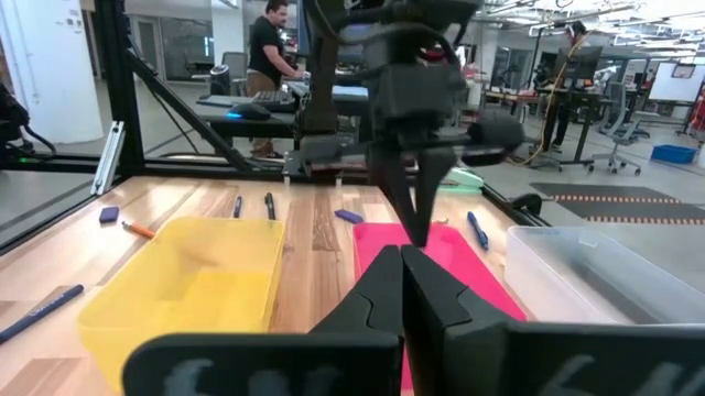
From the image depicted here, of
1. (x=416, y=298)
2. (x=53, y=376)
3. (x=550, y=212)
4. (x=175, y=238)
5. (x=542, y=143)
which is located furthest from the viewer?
(x=542, y=143)

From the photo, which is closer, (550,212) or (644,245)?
(644,245)

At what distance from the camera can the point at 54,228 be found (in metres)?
0.47

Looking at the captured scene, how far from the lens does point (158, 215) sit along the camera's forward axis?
0.54 m

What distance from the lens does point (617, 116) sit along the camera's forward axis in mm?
4252

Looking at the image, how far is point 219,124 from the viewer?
1.02 meters

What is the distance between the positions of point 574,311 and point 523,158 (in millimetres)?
4571

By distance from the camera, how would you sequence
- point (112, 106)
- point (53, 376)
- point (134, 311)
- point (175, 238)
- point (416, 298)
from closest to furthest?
point (416, 298) → point (53, 376) → point (134, 311) → point (175, 238) → point (112, 106)

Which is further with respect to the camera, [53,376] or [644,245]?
[644,245]

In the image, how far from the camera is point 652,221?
9.586ft

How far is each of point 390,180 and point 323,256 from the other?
8.08 inches

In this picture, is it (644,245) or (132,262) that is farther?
(644,245)

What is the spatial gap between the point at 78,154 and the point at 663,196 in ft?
15.41

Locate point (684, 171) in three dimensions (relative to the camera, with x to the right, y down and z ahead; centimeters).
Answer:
(436.1, -40.8, 473.8)

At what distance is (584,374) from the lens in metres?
0.04

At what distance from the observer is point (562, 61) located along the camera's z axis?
150.20 inches

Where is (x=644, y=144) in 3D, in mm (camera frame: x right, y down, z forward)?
(3904, -775, 4825)

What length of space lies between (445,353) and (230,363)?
0.04 meters

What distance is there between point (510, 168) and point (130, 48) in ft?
13.41

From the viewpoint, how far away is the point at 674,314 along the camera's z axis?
1.154 feet

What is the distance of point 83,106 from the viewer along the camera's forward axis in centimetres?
318.8

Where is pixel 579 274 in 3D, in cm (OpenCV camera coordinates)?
(28.7, 9.5, 46.0)

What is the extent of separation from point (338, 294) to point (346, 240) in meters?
0.13
